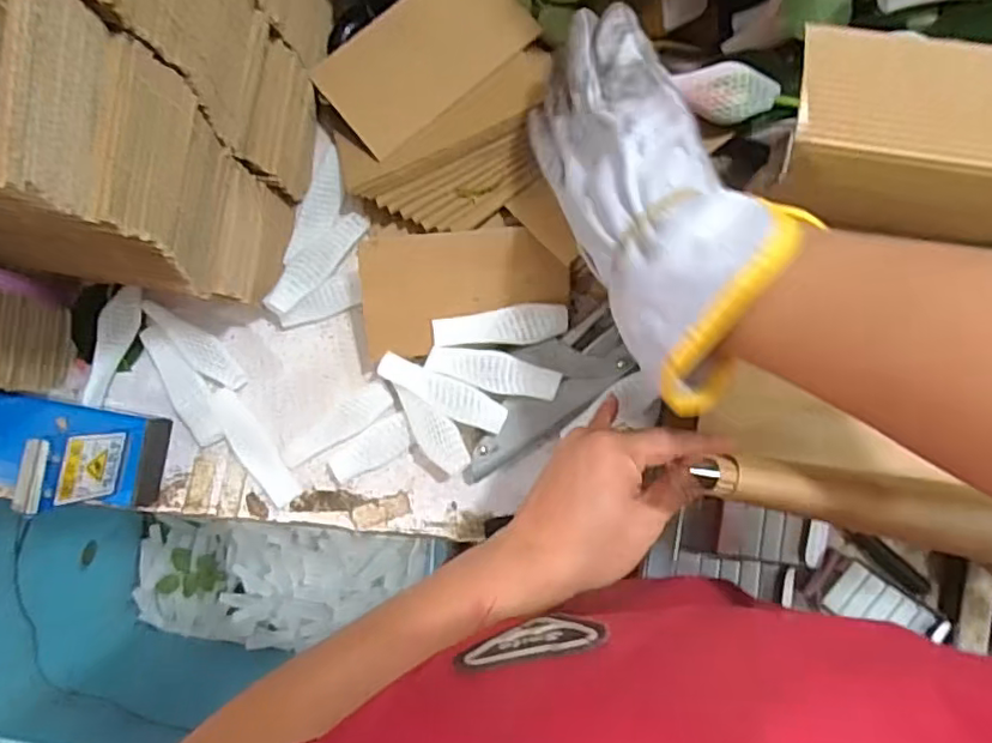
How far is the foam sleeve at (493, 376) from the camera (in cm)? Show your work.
Opposite edges: (430, 350), (556, 392)
Actual span: about 8.5 cm
Span in pixels = sqrt((556 - 430)^2 + (392 - 350)^2) = 133 px
Focal length: about 690 px
Depth = focal length * actual span / span in pixels = 690 * 8.5 / 133 = 44.1 cm
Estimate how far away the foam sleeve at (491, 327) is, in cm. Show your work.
Opposite edges: (431, 330), (569, 322)
Actual span: about 8.9 cm
Span in pixels = sqrt((569 - 431)^2 + (330 - 322)^2) = 138 px
Depth = focal length * actual span / span in pixels = 690 * 8.9 / 138 = 44.5 cm
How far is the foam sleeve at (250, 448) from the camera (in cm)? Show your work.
Opposite edges: (213, 391), (291, 501)
Actual span: about 9.2 cm
Span in pixels = sqrt((291 - 213)^2 + (501 - 391)^2) = 135 px
Depth = focal length * actual span / span in pixels = 690 * 9.2 / 135 = 47.0 cm
